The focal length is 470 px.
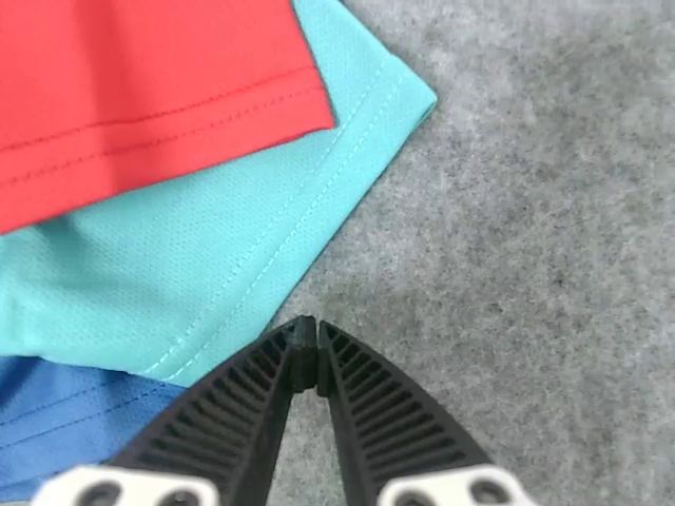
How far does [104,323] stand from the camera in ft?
0.421

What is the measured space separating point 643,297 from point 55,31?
0.604 ft

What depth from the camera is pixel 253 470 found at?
86mm

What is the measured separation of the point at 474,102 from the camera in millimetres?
142

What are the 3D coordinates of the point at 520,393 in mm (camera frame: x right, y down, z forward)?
(48, 39, 133)

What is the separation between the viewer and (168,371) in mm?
131

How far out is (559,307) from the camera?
0.135m

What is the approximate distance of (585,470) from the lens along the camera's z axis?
13.0cm

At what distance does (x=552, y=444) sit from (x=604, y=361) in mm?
27

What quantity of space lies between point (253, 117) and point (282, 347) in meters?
0.066

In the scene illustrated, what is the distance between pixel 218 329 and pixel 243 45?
83mm

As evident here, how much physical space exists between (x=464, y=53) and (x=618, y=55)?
0.150 feet

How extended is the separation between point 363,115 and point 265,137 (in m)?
0.029

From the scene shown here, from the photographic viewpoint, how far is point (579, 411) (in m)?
0.132

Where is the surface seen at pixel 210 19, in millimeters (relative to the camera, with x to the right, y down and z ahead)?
(-40, -69, 141)

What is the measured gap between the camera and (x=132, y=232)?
137mm

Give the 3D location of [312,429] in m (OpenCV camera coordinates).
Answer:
(-0.010, 0.049, 0.132)

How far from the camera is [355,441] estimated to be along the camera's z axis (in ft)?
0.286
